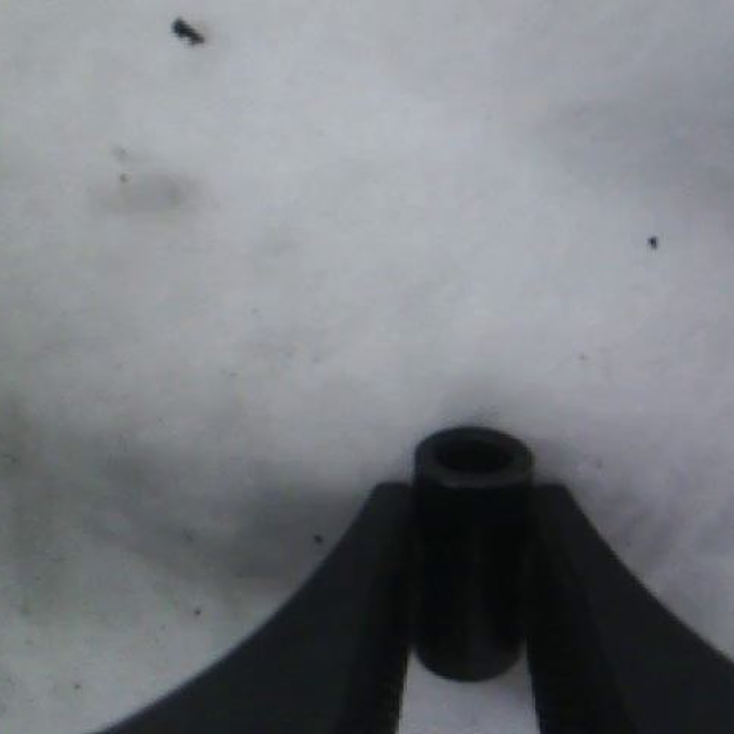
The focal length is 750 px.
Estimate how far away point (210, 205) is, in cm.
11.1
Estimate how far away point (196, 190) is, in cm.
11.0
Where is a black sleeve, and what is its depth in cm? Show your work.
Position in the image: (471, 535)
Edge pixels: (466, 681), (475, 427)
Size in the image = √((475 − 466)² + (681 − 427)²) = 254 px
True size ≈ 3.7 cm
Depth = focal length × true size ÷ size in the image = 750 × 3.7 ÷ 254 = 10.9 cm
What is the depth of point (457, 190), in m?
0.109
